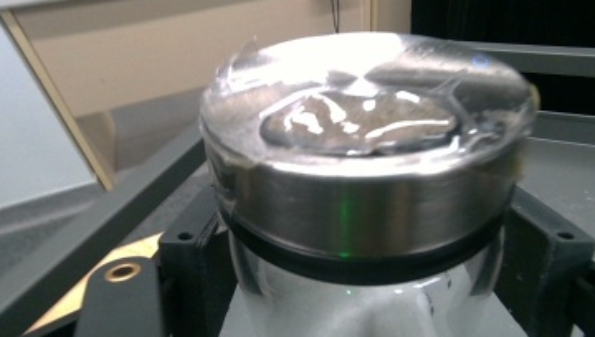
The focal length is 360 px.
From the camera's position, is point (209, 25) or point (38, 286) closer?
point (38, 286)

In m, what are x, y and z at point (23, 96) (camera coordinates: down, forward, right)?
(-0.227, 1.188, -0.865)

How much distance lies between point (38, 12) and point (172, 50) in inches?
14.27

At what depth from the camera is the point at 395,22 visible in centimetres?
142.7

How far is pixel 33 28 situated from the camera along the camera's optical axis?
109.9 cm

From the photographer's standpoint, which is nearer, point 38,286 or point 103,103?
point 38,286

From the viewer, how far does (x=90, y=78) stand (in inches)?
48.04

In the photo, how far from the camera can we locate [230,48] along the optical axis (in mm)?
1299

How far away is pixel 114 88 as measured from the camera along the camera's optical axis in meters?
1.256

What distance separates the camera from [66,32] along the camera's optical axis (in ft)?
3.685

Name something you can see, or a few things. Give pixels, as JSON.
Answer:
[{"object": "glass jar", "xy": [364, 144]}]

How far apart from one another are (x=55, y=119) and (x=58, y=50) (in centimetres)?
24.1

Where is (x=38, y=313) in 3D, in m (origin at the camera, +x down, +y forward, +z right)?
(0.057, 0.145, -0.102)

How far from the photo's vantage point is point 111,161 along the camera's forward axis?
4.791ft

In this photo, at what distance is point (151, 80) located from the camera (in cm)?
127.0

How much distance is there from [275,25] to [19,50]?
0.786 meters

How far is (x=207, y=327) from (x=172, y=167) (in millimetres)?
145

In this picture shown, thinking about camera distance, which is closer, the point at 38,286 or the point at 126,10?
the point at 38,286
